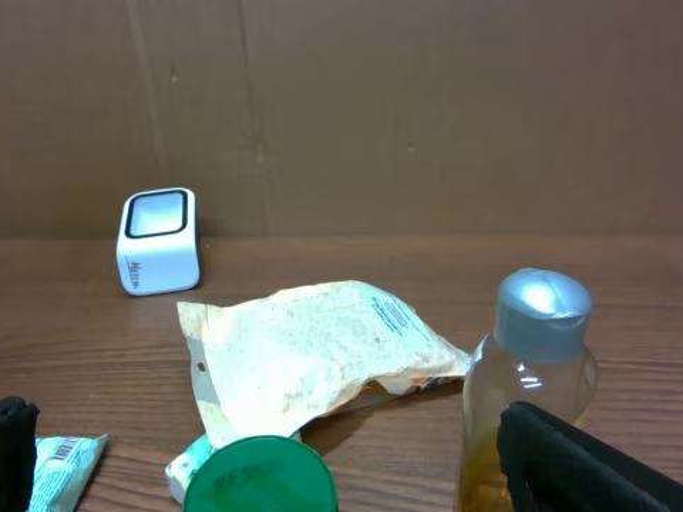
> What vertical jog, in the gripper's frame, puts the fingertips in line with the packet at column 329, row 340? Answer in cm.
13.3 centimetres down
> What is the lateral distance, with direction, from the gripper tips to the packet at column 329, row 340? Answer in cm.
3.7 centimetres to the right
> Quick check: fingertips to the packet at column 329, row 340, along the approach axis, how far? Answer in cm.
approx. 21.9 centimetres
